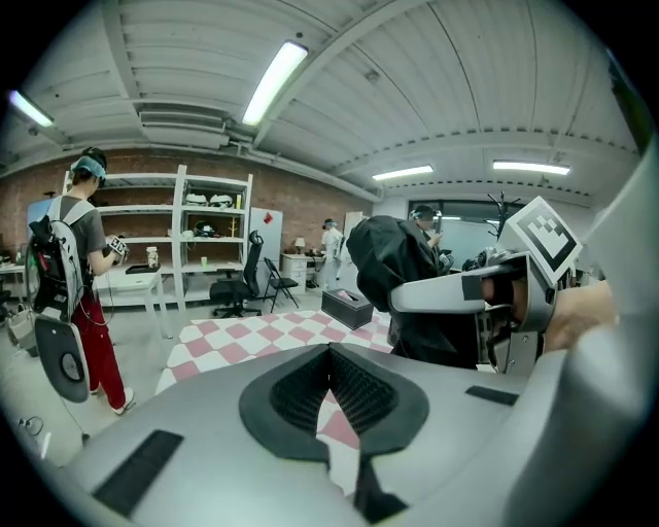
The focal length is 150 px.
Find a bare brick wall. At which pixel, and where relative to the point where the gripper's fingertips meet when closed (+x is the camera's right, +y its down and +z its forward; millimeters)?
(292, 211), offset (-818, -1254, 3194)

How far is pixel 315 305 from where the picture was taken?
263.9 centimetres

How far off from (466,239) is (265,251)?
4774 mm

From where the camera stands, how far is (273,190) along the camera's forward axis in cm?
294.9

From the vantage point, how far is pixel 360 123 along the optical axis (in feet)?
5.908

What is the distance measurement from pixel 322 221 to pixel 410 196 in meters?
2.684

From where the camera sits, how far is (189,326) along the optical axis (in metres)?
0.424

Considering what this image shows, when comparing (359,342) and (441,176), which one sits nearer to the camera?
(359,342)

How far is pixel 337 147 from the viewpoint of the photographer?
2542mm

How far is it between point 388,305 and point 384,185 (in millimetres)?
4907

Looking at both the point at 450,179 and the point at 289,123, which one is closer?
the point at 289,123

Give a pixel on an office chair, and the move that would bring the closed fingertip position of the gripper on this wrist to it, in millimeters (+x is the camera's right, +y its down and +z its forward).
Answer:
(236,288), offset (-1063, 211, 1494)

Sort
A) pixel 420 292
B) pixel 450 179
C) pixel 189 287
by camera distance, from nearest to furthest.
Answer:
1. pixel 420 292
2. pixel 189 287
3. pixel 450 179

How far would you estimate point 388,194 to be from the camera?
443.5 cm

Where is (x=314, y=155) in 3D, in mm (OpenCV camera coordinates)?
(-317, -2340, 2910)

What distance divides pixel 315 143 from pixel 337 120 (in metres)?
0.748

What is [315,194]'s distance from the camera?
11.662 ft

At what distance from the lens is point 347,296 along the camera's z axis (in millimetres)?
651

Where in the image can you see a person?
[95, 233]

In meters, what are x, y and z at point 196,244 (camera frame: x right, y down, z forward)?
(-2.324, -0.368, 2.219)
